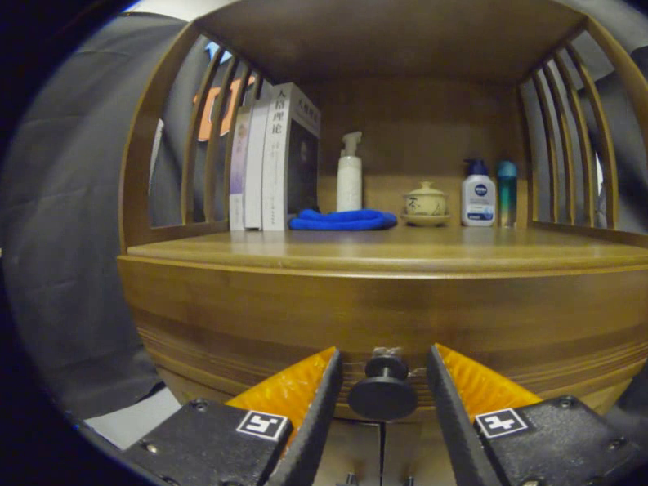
the slim bottle located at x=507, y=189 depth estimate = 0.439m.
knob (x, y) = x=382, y=393
pump bottle (x, y) = x=349, y=180
farther from viewpoint the spot at pixel x=413, y=269 vs the spot at pixel x=225, y=306 = The spot at pixel x=225, y=306.
the spot at pixel x=425, y=223 distance from viewpoint = 0.447m.
